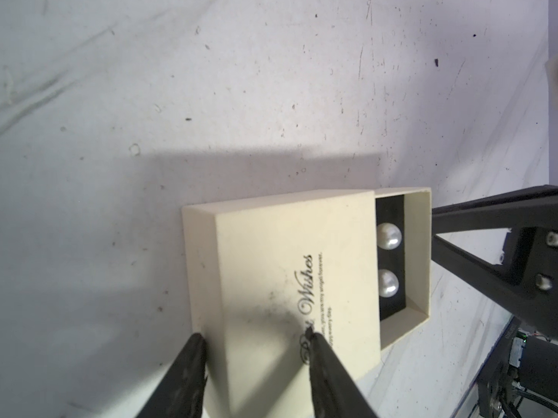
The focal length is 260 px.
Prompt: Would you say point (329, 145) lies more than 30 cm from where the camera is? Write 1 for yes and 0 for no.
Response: 0

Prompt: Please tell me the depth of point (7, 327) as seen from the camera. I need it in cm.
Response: 7.4 cm

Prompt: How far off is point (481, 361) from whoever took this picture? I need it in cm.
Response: 32.5 cm

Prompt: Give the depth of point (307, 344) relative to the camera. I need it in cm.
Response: 10.3 cm

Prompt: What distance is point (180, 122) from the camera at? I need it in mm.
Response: 99 mm

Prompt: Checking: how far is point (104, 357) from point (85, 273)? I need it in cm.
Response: 3.1 cm

